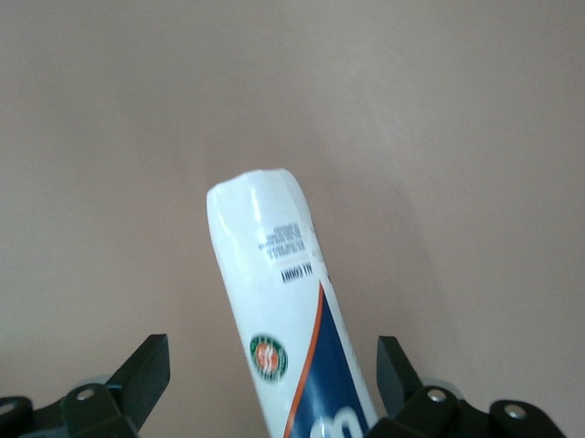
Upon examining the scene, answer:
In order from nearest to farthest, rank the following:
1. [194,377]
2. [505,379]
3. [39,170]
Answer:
[505,379], [194,377], [39,170]

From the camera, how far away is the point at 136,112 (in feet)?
1.07

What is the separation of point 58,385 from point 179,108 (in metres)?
0.29

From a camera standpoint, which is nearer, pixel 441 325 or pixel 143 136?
pixel 441 325

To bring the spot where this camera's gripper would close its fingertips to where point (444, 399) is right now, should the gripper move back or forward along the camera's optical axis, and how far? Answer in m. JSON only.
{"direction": "back", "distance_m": 0.061}

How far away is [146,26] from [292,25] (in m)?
0.14

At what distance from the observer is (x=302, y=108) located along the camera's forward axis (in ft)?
0.97

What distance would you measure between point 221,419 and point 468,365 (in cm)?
20.8

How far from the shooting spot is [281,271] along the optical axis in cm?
22.2

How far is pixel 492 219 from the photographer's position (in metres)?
0.26

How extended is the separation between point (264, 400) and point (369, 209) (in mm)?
158

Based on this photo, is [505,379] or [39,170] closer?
[505,379]

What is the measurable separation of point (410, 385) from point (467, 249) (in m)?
0.18

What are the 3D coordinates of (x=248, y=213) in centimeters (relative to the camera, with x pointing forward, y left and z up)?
(22.7, 3.0, 0.6)

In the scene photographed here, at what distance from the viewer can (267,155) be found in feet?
0.98

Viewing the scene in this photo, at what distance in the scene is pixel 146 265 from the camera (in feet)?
1.05

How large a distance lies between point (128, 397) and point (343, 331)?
0.501 feet

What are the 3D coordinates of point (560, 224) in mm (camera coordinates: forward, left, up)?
(254, -192, -1)

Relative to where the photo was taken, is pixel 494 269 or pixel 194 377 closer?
pixel 494 269

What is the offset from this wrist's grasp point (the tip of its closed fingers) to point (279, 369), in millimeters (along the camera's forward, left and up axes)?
(57, 0, -29)

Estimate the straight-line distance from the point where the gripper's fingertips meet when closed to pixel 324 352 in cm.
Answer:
6.8

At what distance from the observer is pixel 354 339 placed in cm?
28.3

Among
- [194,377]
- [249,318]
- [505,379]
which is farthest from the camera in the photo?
[194,377]

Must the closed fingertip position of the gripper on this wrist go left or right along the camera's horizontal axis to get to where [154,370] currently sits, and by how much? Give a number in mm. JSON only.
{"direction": "left", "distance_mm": 44}

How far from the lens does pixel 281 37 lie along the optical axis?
29.9 centimetres

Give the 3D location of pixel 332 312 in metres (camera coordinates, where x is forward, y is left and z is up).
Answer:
(0.234, -0.024, -0.059)

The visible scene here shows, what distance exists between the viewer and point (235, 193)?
231 mm
